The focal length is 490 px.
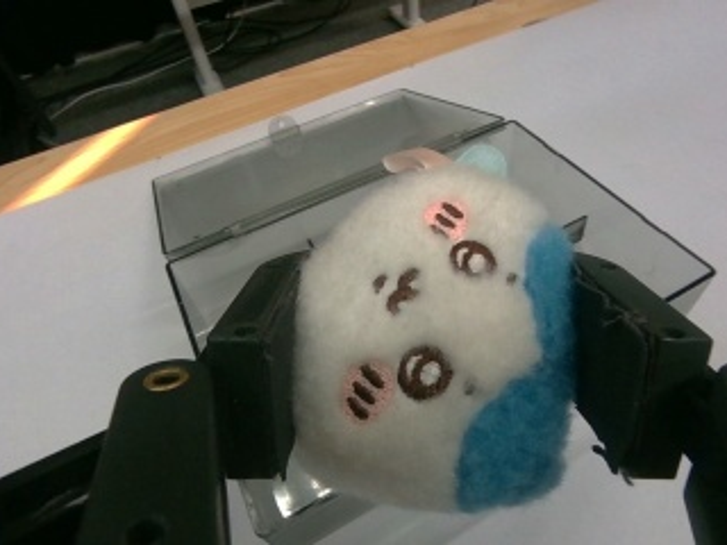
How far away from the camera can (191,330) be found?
190 millimetres

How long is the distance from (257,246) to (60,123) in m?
1.79

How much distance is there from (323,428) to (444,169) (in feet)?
0.16

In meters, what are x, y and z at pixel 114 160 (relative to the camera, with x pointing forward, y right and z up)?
(0.384, -0.189, 0.086)

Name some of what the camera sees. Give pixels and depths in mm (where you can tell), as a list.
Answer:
- white-and-blue plush toy [435,341]: 71 mm
- clear compartment box [634,244]

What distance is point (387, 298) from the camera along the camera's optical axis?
72 mm

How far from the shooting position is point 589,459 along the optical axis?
18.1 centimetres

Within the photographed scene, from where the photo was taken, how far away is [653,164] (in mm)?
282

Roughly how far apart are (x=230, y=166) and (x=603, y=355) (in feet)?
0.95

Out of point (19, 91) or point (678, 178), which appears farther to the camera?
point (19, 91)

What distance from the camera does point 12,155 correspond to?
1.32 m

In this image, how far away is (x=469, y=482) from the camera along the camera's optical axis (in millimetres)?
73

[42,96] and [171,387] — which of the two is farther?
[42,96]

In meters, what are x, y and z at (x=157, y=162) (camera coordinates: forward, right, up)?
(0.341, -0.139, 0.075)

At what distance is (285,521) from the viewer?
13.8cm

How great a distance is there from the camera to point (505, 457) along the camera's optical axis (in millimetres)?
73

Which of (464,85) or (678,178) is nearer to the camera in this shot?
(678,178)

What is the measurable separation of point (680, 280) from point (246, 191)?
0.24 metres
